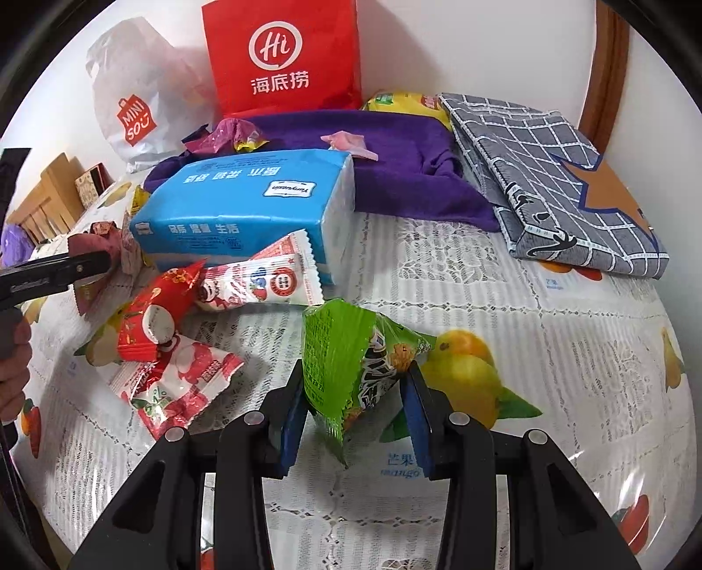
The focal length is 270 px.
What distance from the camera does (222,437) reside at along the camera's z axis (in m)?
0.06

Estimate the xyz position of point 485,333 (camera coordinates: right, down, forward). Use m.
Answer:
(0.076, 0.021, 0.146)

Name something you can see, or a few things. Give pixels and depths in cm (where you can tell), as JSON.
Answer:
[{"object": "fruit-printed tablecloth", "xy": [505, 272], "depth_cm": 17.4}, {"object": "red paper bag", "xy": [281, 57]}, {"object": "green crinkled snack packet", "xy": [351, 364], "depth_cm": 8.0}, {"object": "yellow packet", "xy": [402, 102], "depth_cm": 32.5}, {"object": "purple towel", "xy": [395, 154], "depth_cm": 27.6}]

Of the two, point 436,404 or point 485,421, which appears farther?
point 485,421

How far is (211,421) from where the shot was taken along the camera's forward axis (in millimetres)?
114

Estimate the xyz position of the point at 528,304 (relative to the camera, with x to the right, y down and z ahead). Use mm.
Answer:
(116, 5, 155)

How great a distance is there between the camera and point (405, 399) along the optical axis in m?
0.10

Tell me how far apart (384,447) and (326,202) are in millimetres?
120

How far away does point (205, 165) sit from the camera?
0.17 metres

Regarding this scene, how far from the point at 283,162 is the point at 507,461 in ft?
0.62

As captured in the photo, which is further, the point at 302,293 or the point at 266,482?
the point at 302,293

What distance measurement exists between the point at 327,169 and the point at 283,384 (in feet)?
0.41

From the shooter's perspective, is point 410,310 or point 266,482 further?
point 410,310

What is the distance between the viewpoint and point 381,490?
0.310ft

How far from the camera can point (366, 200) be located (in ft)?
0.68

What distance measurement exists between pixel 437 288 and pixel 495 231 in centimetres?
8.8

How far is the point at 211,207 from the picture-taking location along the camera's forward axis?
0.13 meters

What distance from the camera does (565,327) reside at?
144 mm
